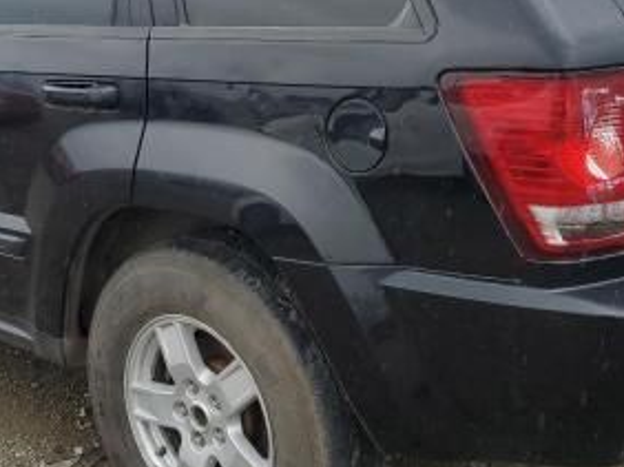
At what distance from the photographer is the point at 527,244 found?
2.03 meters

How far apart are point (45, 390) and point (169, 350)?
124cm

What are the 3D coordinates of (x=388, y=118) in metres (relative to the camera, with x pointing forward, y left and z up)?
(2.10, -0.15, 0.23)

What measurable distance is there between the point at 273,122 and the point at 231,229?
0.34 meters

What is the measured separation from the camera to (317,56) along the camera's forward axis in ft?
7.19

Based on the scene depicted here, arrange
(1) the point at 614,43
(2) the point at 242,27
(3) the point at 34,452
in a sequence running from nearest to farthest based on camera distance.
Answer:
(1) the point at 614,43 → (2) the point at 242,27 → (3) the point at 34,452

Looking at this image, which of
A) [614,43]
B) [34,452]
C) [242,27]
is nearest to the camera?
[614,43]

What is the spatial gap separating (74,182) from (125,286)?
289 mm

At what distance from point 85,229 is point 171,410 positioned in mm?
502

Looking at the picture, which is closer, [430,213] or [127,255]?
[430,213]

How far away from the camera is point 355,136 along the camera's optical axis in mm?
2138

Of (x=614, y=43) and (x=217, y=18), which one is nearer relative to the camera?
(x=614, y=43)

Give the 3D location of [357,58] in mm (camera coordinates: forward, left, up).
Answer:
(2133, -91, 352)

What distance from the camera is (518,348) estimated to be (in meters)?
2.05

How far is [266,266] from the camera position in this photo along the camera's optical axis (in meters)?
2.43

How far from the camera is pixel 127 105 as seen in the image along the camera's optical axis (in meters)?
2.53

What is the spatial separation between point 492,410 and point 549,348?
0.20m

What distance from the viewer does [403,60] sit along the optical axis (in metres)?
2.07

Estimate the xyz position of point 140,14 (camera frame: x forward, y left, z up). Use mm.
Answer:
(2564, 419, 535)

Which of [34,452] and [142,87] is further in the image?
[34,452]

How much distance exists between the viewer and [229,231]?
98.3 inches

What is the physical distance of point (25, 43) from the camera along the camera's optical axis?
9.11 ft

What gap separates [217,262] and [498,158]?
745 millimetres
